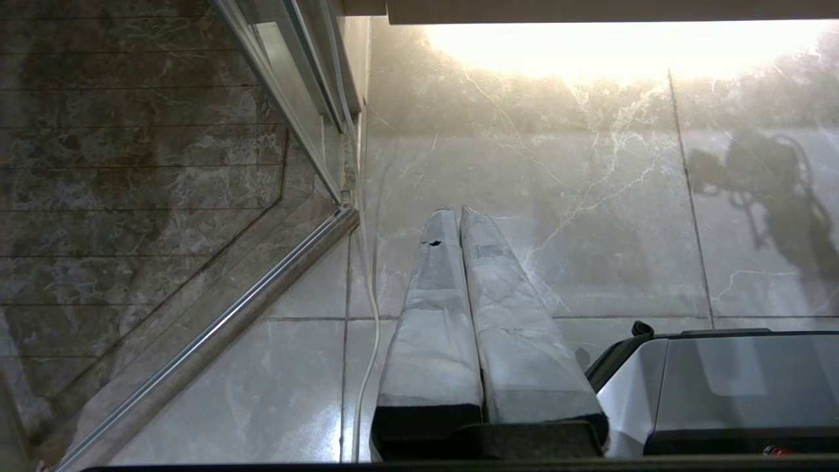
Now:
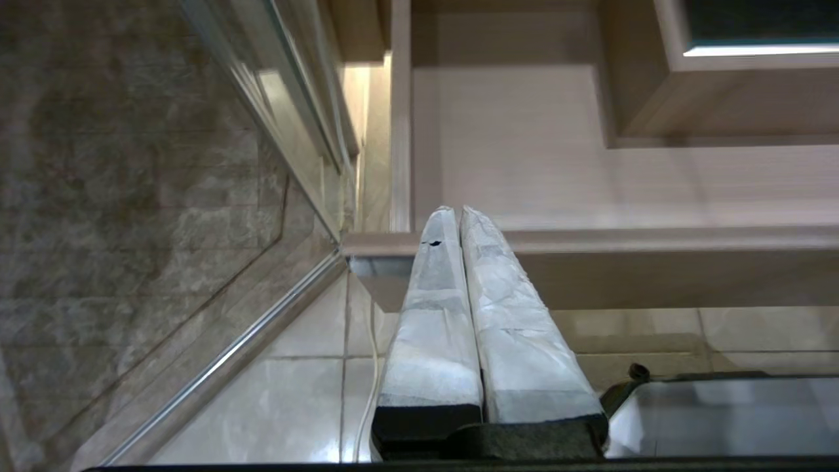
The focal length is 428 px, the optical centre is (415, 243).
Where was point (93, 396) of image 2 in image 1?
[97, 355]
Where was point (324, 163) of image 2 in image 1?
[324, 122]
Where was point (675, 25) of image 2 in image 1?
out of view
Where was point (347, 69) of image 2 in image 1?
[348, 22]
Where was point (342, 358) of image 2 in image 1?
[344, 320]
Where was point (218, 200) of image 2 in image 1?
[217, 159]
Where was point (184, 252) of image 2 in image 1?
[183, 213]
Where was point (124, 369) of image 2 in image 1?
[127, 329]
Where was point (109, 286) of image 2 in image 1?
[108, 246]
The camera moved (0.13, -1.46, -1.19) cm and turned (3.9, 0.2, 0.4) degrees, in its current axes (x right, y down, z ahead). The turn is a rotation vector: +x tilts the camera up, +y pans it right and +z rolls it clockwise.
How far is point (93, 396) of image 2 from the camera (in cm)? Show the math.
In image 1: (97, 355)
Lens distortion: small
Without the rotation = (97, 355) rotated by (-3.9, -0.2, -0.4) degrees = (89, 389)
Parallax in y = 389 - 396 = -7 px, too small to triangulate
Depth by eye ≈ 63.7 cm
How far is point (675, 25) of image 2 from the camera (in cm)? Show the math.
In image 1: out of view, so can't triangulate
Depth by eye ≈ 40.3 cm
